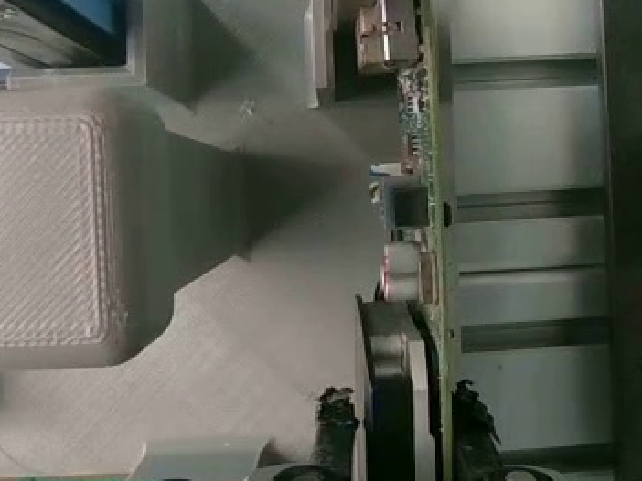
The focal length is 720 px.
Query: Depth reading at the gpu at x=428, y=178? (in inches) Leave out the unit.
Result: 5.3
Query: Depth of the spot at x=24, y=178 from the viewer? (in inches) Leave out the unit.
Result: 2.8
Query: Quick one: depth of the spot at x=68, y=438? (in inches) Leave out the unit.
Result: 8.6
